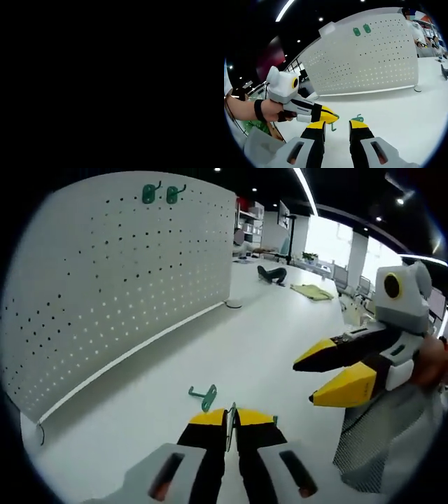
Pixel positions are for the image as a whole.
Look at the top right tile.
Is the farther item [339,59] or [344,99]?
[344,99]

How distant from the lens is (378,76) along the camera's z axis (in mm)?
316

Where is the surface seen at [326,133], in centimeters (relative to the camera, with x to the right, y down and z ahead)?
(-3.8, 17.4, 22.9)

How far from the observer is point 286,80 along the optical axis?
12.6cm

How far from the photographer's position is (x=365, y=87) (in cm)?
37.6

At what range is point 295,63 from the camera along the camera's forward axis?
15.319 feet

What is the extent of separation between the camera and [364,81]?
363 millimetres

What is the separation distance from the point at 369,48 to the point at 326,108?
297mm

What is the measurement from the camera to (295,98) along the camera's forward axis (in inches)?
6.67

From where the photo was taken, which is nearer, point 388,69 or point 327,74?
point 388,69

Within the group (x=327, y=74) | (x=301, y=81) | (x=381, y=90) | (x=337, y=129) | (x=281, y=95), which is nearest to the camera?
(x=281, y=95)

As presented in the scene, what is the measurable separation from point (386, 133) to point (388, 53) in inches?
11.99

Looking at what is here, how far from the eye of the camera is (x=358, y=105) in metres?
0.321

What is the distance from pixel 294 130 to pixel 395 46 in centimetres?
62.0

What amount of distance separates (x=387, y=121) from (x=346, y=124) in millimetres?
145

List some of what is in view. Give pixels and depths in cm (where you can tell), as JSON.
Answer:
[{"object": "held hook", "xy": [332, 127]}, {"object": "loose hook", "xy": [357, 118], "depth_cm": 22.8}, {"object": "person", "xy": [414, 24]}]

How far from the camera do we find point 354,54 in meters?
0.322

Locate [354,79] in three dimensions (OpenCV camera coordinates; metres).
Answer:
(0.090, -0.037, 0.387)
